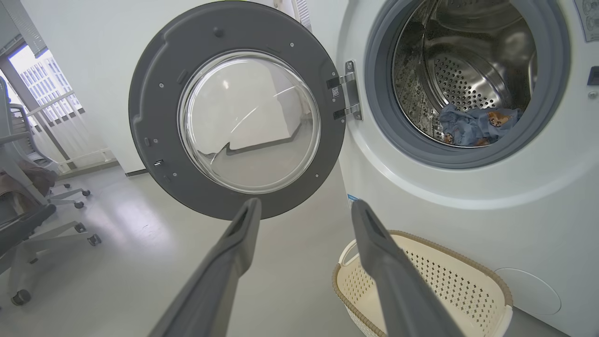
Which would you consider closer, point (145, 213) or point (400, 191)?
point (400, 191)

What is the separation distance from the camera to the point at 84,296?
845 mm

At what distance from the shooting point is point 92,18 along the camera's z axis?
1508mm

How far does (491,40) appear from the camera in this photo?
530 mm

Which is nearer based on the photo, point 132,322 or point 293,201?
point 293,201

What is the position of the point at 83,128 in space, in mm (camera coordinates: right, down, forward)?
(-2600, -464, 2661)

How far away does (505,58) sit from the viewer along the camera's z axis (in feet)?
1.712

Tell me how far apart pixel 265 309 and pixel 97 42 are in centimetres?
213.0

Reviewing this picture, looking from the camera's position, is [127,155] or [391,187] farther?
[127,155]

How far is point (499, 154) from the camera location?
348mm

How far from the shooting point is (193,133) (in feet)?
1.375

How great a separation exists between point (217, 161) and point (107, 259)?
103.1cm

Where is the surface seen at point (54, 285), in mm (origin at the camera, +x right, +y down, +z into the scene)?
(-1092, 528, 953)

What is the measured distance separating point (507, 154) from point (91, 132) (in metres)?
3.660

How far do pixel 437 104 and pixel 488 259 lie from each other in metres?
0.411

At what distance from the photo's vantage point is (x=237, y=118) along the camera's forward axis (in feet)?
1.436

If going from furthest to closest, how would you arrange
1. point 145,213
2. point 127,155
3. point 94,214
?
point 127,155, point 94,214, point 145,213

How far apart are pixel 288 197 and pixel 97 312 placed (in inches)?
32.34

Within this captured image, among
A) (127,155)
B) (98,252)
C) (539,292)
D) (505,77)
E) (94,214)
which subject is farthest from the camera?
(127,155)

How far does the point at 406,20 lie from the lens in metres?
0.414

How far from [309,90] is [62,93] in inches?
134.88

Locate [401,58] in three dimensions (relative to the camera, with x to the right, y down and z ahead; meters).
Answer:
(0.242, -0.258, 0.534)

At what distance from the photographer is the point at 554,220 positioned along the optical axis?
0.308m
